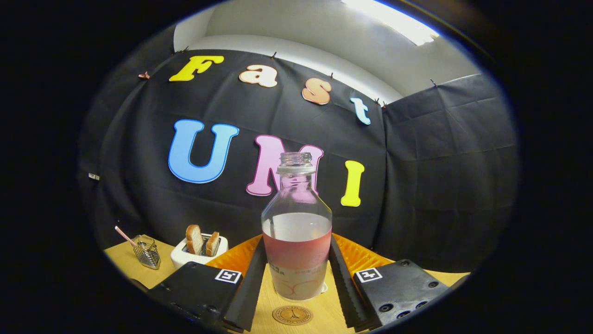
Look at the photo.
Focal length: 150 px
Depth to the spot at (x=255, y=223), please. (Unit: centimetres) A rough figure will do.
~60 cm.
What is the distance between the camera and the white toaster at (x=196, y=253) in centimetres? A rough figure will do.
~25 cm.
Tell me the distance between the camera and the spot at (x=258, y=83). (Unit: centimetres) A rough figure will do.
~70 cm.
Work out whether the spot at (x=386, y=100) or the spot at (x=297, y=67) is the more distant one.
The spot at (x=386, y=100).
